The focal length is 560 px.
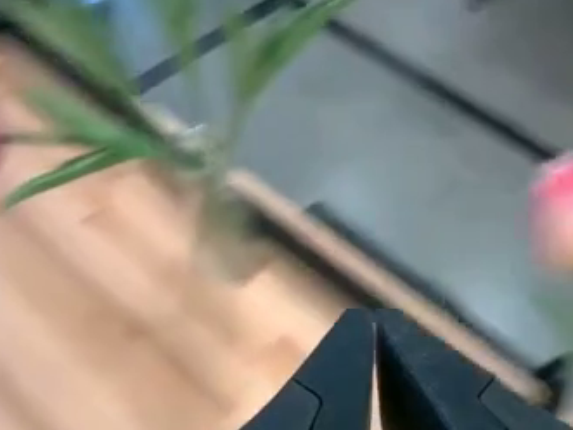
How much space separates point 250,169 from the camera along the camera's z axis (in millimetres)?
1650

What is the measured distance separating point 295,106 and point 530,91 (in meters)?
0.778

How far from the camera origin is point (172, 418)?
435 millimetres

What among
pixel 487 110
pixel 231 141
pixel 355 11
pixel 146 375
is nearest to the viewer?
pixel 231 141

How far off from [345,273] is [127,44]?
168.6 centimetres

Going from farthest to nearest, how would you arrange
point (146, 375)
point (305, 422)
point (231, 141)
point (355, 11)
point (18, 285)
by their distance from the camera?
point (355, 11) > point (18, 285) > point (146, 375) > point (231, 141) > point (305, 422)

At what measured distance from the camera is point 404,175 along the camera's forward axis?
162.9 centimetres

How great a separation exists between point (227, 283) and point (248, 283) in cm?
1.8

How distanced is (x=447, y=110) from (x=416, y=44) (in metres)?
0.315

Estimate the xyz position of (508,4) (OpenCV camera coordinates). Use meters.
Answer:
(0.826, -0.782, 2.064)

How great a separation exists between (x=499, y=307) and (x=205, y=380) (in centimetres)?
112.4

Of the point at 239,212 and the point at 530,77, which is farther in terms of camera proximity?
the point at 530,77

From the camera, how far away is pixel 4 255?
0.520 metres

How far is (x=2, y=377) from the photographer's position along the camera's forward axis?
1.501 feet

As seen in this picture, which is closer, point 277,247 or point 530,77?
point 277,247

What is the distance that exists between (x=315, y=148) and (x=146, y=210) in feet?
3.878

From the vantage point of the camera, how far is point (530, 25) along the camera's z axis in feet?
6.543

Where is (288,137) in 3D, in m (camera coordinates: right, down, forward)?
(0.009, -0.230, 1.716)

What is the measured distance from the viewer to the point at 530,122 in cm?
174.0

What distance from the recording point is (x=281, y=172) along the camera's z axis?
1641mm

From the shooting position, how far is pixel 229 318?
1.577 feet

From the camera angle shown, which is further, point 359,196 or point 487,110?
point 487,110

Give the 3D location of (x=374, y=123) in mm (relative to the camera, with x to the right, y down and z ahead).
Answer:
(276, -279, 1739)
